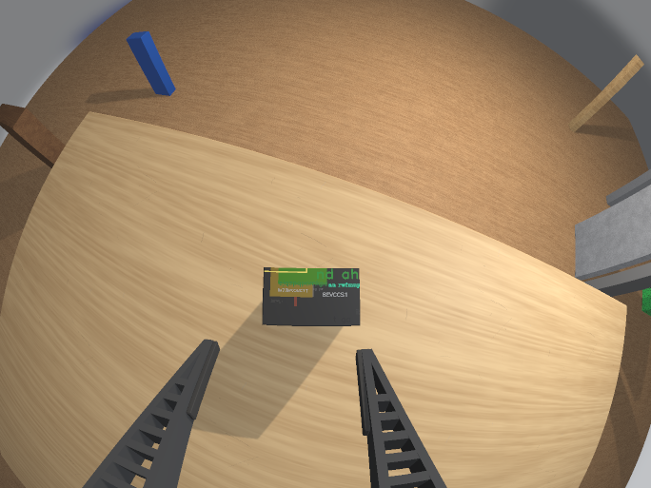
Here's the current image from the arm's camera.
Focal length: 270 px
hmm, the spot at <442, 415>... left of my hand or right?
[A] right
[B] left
A

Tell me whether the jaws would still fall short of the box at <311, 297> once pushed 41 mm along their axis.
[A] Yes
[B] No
A

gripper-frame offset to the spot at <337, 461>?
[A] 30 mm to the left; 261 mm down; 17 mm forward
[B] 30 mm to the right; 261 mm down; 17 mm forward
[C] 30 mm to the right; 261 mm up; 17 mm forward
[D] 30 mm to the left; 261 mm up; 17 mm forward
B

